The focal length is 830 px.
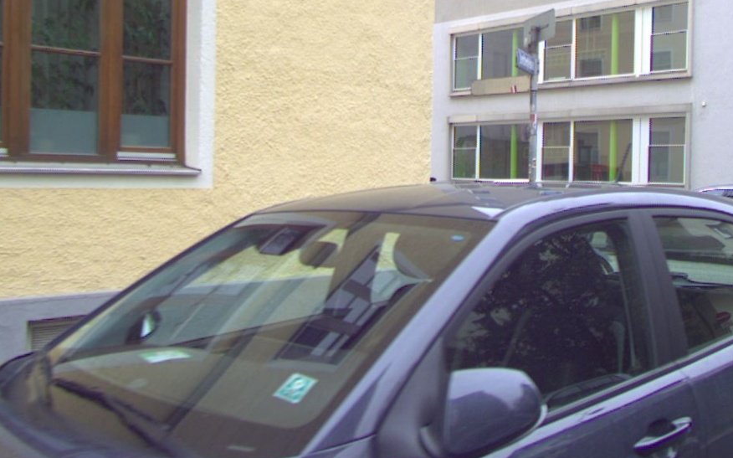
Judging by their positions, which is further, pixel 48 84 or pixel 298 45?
pixel 298 45

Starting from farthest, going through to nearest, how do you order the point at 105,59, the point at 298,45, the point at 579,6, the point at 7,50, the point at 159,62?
the point at 579,6
the point at 298,45
the point at 159,62
the point at 105,59
the point at 7,50

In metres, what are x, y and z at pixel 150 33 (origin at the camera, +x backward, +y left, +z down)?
(-6.08, 1.61, -1.39)

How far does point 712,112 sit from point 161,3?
55.2 feet

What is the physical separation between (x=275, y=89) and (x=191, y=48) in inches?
27.7

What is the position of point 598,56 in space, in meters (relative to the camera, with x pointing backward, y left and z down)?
(-24.20, -6.81, -4.88)

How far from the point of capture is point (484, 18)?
24.9m

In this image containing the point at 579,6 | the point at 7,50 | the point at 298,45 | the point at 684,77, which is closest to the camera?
the point at 7,50

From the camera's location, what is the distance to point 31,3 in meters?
5.66

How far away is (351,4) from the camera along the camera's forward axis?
6623 mm

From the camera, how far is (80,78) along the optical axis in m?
5.69

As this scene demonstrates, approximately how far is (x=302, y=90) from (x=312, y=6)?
63cm

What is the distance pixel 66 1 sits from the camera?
575cm

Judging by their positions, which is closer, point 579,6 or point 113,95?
point 113,95

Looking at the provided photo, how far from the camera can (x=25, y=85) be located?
5.14 meters

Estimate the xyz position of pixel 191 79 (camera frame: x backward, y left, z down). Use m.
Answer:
(-5.91, 1.27, -1.04)

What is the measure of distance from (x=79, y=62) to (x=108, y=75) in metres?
0.38

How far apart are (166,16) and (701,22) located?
56.0 feet

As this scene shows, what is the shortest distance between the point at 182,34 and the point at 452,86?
20.8m

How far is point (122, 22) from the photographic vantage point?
580 centimetres

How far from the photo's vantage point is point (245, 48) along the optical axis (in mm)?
6025

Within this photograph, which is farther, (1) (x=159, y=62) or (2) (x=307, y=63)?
(2) (x=307, y=63)

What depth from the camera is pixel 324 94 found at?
652cm
